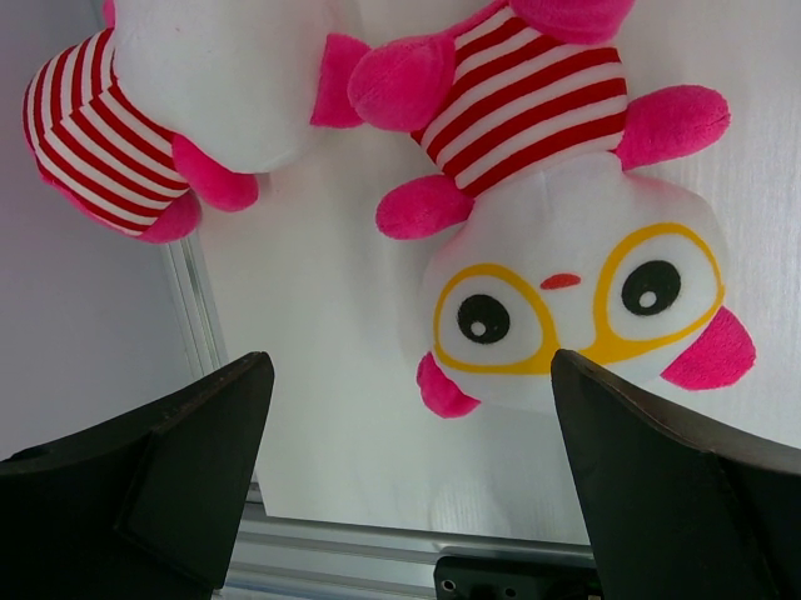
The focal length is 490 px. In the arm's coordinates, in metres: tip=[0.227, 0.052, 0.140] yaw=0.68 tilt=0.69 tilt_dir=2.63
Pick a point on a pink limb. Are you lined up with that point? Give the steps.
Pink limb: at (673, 121)
Where the gripper would land if lowered straight down: (448, 318)
Gap right in the image ≈ 0.078 m
Gap up in the image ≈ 0.074 m
Image right, in the arm's axes = (cos(yaw), sin(yaw)) = (cos(0.68), sin(0.68)) = (0.778, 0.629)
Image up, in the arm's axes = (-sin(yaw), cos(yaw)) = (-0.629, 0.778)
Move = gap right × image right + gap up × image up = 0.078 × (0.778, 0.629) + 0.074 × (-0.629, 0.778) = (0.014, 0.107) m
Target = tip + move = (0.227, 0.052) + (0.014, 0.107) = (0.241, 0.159) m
Distance to move = √(0.014² + 0.107²) = 0.108 m
Lined up (within 0.02 m)? 0.108 ≥ 0.02, so no
